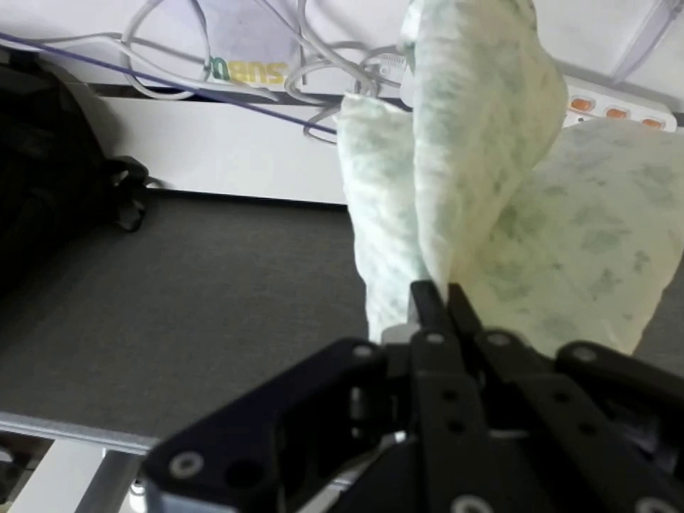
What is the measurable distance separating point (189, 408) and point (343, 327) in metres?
0.207

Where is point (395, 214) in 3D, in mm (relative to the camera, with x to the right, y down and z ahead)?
(18, -14, 174)

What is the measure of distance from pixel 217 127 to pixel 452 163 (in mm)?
656

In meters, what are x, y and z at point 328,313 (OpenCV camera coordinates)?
(-0.017, 0.075, 0.683)

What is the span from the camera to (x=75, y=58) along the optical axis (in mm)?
728

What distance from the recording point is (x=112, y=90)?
753 mm

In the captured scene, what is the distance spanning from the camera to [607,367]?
0.377ft

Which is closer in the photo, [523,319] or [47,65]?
[523,319]

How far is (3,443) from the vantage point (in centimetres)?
268.9

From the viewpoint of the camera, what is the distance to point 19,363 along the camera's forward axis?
0.646 m

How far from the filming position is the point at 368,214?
0.180 m

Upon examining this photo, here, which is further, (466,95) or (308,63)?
(308,63)

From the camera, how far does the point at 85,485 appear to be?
2.802 feet

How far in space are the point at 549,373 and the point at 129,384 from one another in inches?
23.78

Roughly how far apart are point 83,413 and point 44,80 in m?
0.465

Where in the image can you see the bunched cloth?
[583,235]

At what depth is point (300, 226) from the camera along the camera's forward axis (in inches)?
31.75

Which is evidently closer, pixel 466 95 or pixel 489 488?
pixel 489 488
